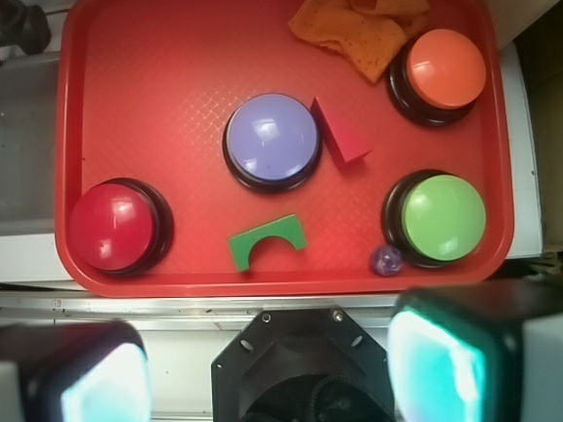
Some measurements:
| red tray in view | Yes. |
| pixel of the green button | column 444, row 217 |
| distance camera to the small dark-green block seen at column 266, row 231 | 258 millimetres. |
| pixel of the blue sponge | Blue sponge not visible. |
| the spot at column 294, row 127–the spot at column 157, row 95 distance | 135 millimetres. |
